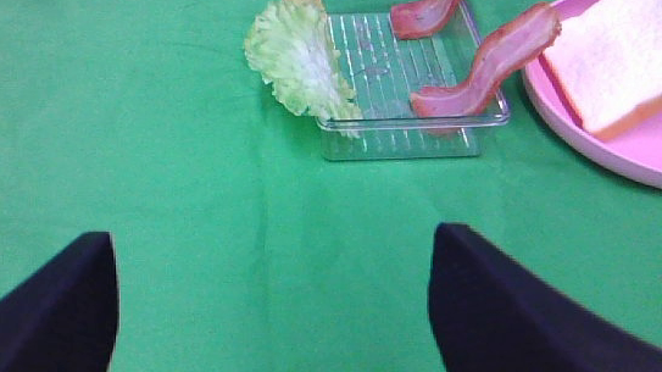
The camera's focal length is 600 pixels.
Across the image, toward the lettuce, which way does the plate at column 630, row 155 need to go? Left or right?
Answer: left
Can you tell me whether moving the gripper 67 cm forward would bring its fingertips beyond the plate at column 630, row 155?
Answer: yep
can you tell me if the plate at column 630, row 155 is down or up from the lettuce in the picture?
Answer: down
